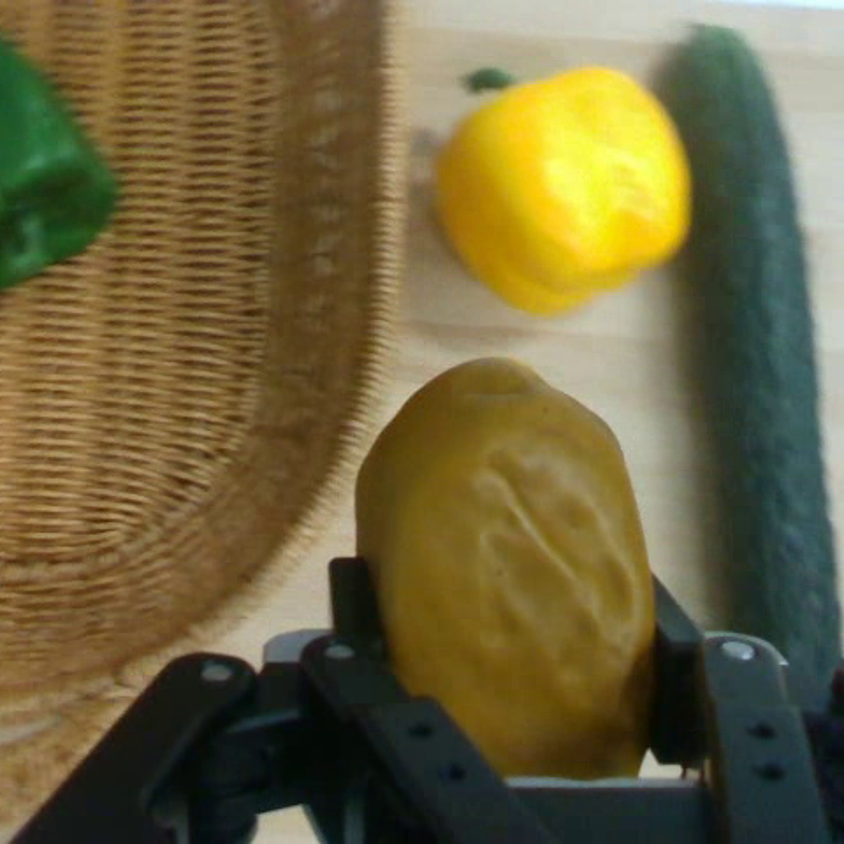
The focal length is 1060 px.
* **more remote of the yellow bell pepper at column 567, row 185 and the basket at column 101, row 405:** The basket.
